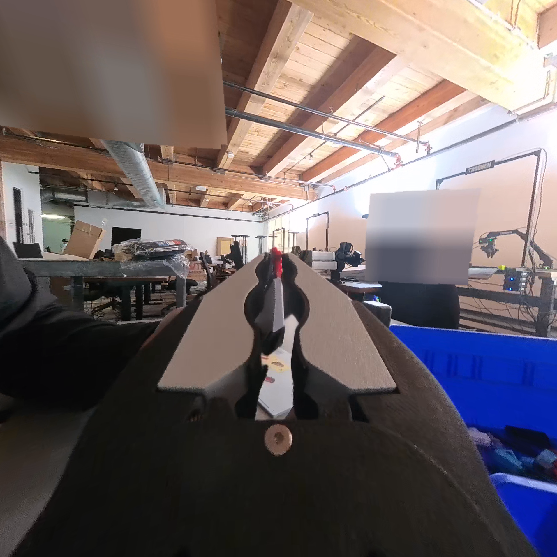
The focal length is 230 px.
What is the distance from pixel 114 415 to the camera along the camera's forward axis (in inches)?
2.26

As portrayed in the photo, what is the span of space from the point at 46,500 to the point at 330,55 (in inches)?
157.60

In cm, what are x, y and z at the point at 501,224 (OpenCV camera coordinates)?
(268.4, -64.1, 281.5)

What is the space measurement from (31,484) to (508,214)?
13.134 ft

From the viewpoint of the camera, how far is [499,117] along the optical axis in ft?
10.007

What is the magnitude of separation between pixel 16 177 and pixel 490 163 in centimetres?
773.8

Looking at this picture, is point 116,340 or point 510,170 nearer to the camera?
point 116,340

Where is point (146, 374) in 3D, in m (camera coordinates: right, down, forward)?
(-0.037, 0.028, 0.067)

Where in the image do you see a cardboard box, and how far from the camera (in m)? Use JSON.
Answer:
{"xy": [83, 242], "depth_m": 2.231}

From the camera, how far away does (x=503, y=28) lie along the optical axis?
6.814ft

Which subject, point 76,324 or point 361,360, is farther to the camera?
point 76,324

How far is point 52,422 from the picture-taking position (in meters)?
0.254

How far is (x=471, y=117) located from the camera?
10.964 feet

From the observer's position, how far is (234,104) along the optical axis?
3.722 meters

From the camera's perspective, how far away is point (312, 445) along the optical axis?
0.163ft

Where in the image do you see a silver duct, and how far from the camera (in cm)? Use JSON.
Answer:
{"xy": [132, 168], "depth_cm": 408.8}

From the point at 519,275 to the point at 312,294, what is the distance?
2.774 metres

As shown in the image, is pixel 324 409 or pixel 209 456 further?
pixel 324 409

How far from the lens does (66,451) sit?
0.218m
